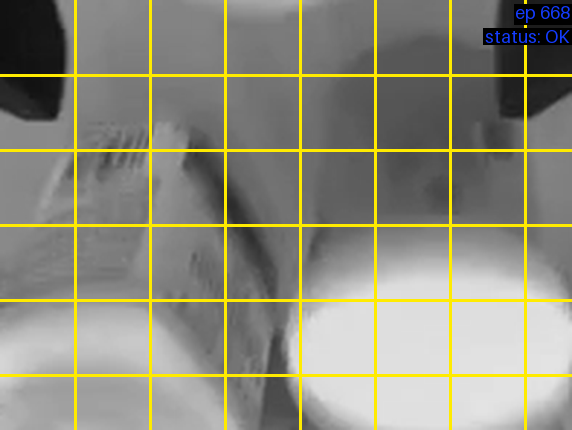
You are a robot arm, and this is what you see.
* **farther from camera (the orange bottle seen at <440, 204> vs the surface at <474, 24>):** surface at <474, 24>
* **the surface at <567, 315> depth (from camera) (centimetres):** 13.3
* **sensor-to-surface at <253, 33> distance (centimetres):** 18.7
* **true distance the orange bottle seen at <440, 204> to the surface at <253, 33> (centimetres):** 6.7
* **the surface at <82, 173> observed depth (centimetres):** 17.7
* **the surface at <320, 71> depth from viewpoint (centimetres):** 19.0
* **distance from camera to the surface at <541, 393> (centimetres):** 14.5
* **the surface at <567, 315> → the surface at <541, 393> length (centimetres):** 1.8
